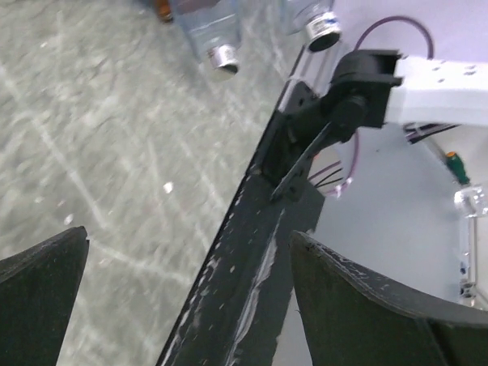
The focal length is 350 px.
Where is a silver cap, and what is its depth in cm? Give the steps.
Position in the image: (222, 62)
Edge pixels: (208, 65), (237, 59)
Span in pixels = sqrt((237 - 208)^2 + (65 - 59)^2) = 30 px
Physical span: about 2.8 cm
Distance from the camera = focal length * physical span / span in pixels = 350 * 2.8 / 30 = 32.7 cm
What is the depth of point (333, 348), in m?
0.100
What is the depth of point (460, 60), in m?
0.602
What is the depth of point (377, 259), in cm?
52.8
